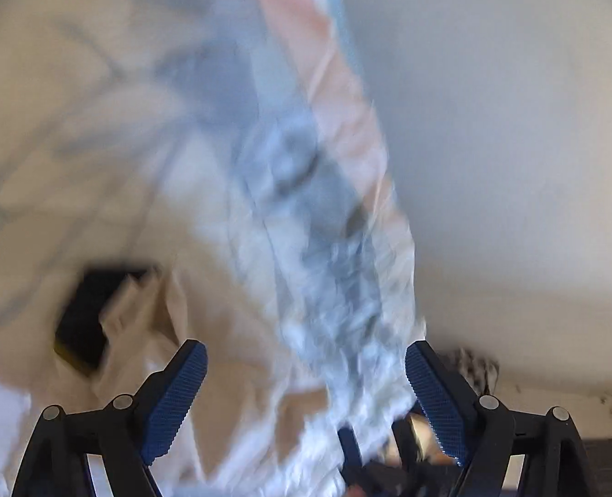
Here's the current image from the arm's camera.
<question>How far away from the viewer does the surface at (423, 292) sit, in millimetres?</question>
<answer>1078 mm</answer>
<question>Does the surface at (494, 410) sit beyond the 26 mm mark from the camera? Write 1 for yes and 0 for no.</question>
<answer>1</answer>
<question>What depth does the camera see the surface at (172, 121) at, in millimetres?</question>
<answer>180 mm</answer>
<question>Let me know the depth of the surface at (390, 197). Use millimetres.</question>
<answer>339 mm</answer>
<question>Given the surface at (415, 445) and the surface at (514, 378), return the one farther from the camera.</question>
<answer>the surface at (514, 378)</answer>
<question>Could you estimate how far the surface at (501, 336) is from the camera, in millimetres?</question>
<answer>1043 mm</answer>
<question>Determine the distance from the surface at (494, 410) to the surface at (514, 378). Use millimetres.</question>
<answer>1911 mm</answer>
